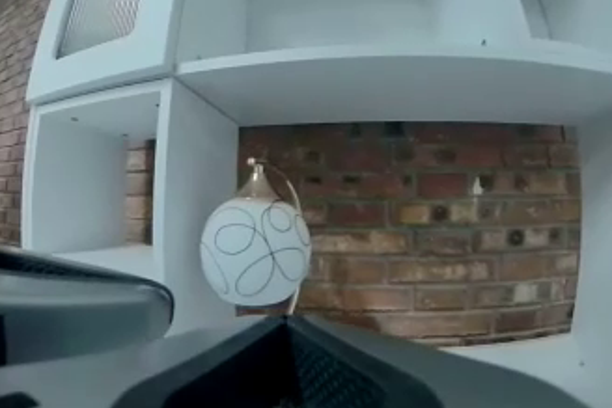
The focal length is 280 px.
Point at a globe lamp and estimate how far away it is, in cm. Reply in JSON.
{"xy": [254, 252], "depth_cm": 27.1}
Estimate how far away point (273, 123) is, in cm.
52.0
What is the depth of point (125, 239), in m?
0.558
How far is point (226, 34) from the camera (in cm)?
45.6
